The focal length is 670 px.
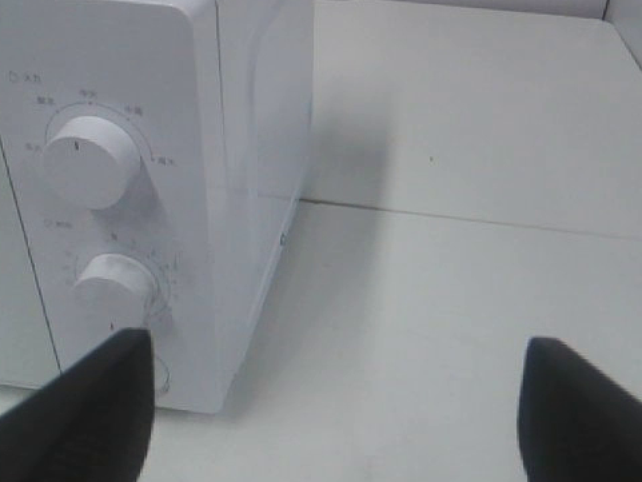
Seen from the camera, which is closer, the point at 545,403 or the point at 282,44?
the point at 545,403

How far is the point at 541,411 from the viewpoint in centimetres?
11.4

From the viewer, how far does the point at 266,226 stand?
1.442ft

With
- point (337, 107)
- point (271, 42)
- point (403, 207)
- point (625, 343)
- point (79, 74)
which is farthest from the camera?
point (337, 107)

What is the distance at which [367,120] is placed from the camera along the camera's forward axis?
2.204 ft

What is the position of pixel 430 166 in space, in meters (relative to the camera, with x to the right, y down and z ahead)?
(0.102, -0.070, 0.616)

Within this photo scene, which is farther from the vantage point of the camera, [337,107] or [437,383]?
[337,107]

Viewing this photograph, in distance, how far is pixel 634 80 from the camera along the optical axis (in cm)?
77.7

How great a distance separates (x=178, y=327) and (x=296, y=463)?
0.104 metres

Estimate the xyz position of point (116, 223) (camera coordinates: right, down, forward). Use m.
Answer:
(-0.094, -0.008, 0.311)

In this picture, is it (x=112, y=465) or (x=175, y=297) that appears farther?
(x=175, y=297)

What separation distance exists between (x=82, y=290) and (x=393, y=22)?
67.4 centimetres

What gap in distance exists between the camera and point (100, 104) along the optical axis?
275 millimetres

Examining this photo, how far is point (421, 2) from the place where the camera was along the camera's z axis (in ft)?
3.049

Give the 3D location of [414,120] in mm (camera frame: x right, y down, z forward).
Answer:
(96, -124, 678)

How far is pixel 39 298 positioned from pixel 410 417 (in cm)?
21.9

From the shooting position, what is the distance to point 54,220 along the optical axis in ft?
1.039

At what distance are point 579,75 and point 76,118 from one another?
659mm

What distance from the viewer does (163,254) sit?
0.319m

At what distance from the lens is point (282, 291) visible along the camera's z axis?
19.04 inches

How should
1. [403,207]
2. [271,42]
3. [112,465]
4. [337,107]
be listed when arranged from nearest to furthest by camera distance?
[112,465] < [271,42] < [403,207] < [337,107]

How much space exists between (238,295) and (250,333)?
2.29 inches

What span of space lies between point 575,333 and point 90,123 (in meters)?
0.349
